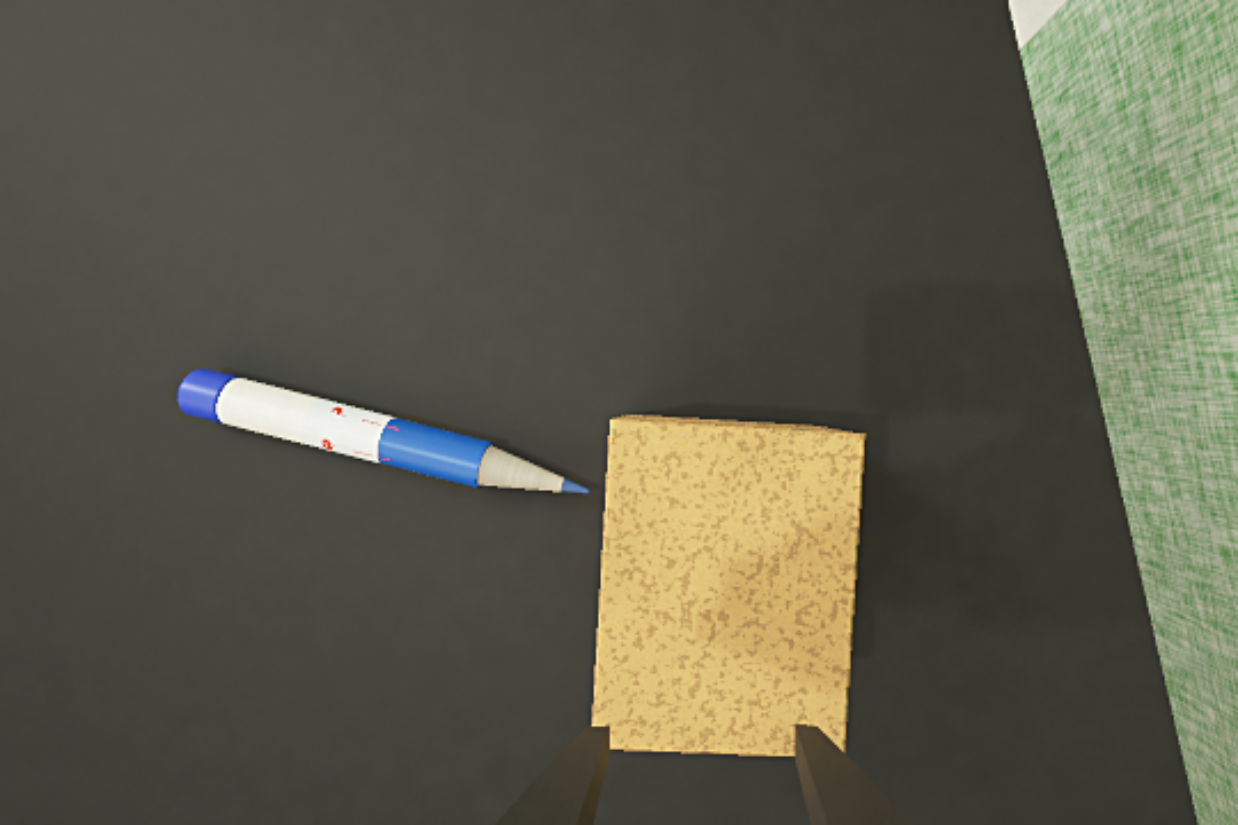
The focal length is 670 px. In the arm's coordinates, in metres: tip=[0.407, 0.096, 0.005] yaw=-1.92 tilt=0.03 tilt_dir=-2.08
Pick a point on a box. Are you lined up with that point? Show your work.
Box: pixel (725, 585)
Where the gripper would land: (695, 636)
Offset right in the picture ≈ 0.007 m
Offset up in the picture ≈ 0.012 m
Picture right, in the arm's axes = (cos(yaw), sin(yaw)) = (cos(-1.92), sin(-1.92)) = (-0.342, -0.940)
Picture up, in the arm's axes = (-sin(yaw), cos(yaw)) = (0.940, -0.342)
Move = offset right × picture right + offset up × picture up = 0.007 × (-0.342, -0.940) + 0.012 × (0.940, -0.342) = (0.009, -0.011) m
Target = tip + move = (0.407, 0.096) + (0.009, -0.011) = (0.416, 0.085) m
Length of the move = √(0.009² + (-0.011)²) = 0.014 m
Lined up (within 0.02 m)? 0.014 < 0.02, so yes
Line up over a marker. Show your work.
Marker: pixel (361, 434)
Where the gripper would land: (695, 636)
Offset right in the picture ≈ -0.101 m
Offset up in the picture ≈ 0.047 m
Picture right, in the arm's axes = (cos(yaw), sin(yaw)) = (cos(-1.92), sin(-1.92)) = (-0.342, -0.940)
Picture up, in the arm's axes = (-sin(yaw), cos(yaw)) = (0.940, -0.342)
Move = offset right × picture right + offset up × picture up = -0.101 × (-0.342, -0.940) + 0.047 × (0.940, -0.342) = (0.079, 0.079) m
Target = tip + move = (0.407, 0.096) + (0.079, 0.079) = (0.486, 0.175) m
Length of the move = √(0.079² + 0.079²) = 0.112 m
Already lined up (within 0.02 m)? 0.112 ≥ 0.02, so no
